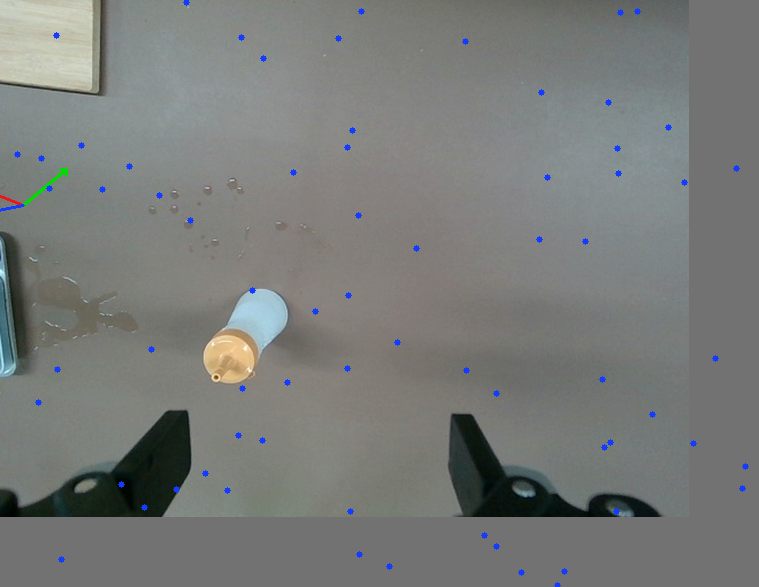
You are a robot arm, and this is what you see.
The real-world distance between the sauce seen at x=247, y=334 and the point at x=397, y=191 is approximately 262 millimeters.
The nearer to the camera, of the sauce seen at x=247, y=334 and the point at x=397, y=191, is the sauce seen at x=247, y=334.
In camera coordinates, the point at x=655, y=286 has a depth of 587 millimeters.
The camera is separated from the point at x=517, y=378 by 617 millimeters.
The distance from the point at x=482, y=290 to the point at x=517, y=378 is 138 millimeters.
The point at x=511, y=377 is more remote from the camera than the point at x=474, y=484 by 500 millimeters.
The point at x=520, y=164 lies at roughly 565 millimeters from the camera.
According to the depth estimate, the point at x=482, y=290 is 597 millimeters from the camera.
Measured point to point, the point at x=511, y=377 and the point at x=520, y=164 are 292 millimeters apart.
